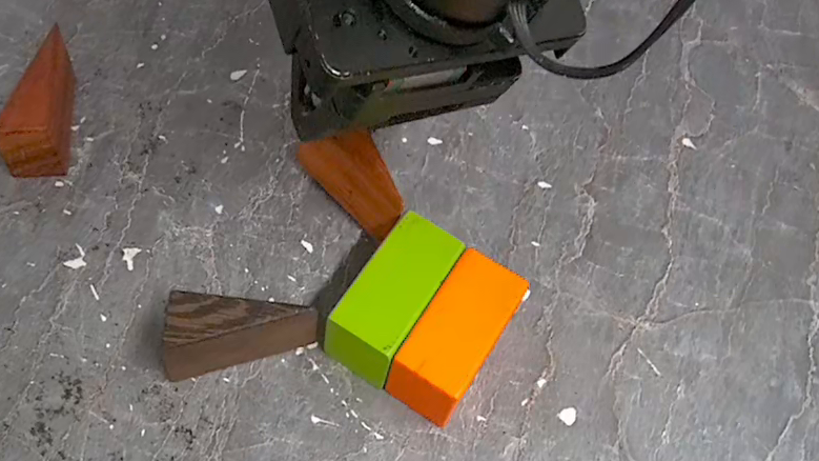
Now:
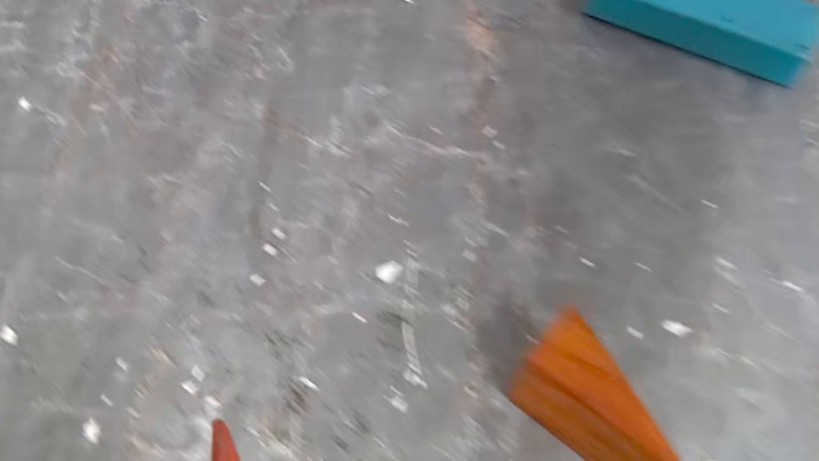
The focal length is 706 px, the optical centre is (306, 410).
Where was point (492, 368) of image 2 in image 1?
[295, 146]
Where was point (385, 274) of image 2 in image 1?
[234, 75]
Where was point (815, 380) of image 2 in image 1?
[522, 188]
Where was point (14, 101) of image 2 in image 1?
out of view
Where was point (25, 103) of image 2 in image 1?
out of view
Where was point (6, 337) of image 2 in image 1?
out of view
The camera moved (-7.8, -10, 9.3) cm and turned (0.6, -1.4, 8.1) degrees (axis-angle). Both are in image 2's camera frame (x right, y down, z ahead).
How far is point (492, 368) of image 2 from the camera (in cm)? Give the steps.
Match in image 1: (295, 146)
Lens distortion: small, but non-square pixels can throw off triangulation
Estimated depth ≈ 25.0 cm
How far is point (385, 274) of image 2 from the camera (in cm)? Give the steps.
Match in image 1: (234, 75)
Lens distortion: small, but non-square pixels can throw off triangulation
Estimated depth ≈ 26.6 cm
